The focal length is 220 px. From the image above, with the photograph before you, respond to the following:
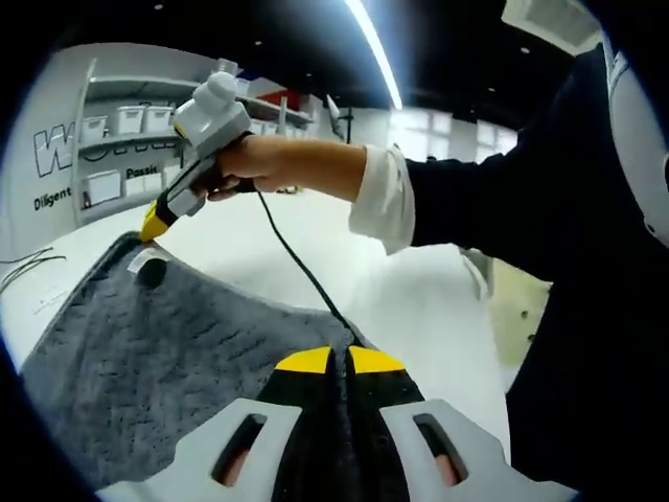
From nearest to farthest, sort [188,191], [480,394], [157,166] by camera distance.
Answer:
1. [480,394]
2. [188,191]
3. [157,166]

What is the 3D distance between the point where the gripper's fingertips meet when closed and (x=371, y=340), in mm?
59

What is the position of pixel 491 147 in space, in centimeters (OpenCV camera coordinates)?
(392.3, -264.6, 422.7)

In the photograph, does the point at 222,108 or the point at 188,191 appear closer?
the point at 222,108

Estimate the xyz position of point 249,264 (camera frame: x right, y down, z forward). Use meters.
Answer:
(-0.118, 0.016, 0.278)

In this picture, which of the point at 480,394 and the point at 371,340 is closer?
the point at 480,394

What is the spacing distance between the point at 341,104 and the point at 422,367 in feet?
20.610

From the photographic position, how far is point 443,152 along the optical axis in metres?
4.862

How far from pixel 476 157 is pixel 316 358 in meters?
6.196

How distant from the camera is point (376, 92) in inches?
163.01

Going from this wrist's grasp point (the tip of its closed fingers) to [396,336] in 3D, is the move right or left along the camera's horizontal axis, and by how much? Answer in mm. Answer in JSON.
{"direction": "right", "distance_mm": 52}

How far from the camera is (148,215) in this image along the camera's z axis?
0.606 feet

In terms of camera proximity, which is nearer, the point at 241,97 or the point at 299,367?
the point at 299,367

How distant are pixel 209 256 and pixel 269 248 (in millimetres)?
94

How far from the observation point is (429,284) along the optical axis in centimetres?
26.1

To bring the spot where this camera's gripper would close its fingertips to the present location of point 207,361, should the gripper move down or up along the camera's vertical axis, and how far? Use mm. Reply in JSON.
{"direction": "down", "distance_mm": 26}

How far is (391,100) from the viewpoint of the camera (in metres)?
4.414

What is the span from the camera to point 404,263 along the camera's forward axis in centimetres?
31.8

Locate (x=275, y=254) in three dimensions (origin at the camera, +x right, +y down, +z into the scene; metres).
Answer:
(-0.090, 0.004, 0.312)

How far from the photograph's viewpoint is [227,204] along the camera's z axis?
64.9cm

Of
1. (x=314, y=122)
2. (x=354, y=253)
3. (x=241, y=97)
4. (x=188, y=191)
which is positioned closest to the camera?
(x=188, y=191)

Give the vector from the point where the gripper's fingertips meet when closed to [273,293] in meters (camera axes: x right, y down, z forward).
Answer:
(-0.065, -0.007, 0.098)

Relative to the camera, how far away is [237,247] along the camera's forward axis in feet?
1.068

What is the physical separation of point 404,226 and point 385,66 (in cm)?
371.2

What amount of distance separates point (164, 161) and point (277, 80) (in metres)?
2.735

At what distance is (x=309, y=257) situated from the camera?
1.023 feet

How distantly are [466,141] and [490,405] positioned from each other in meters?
6.178
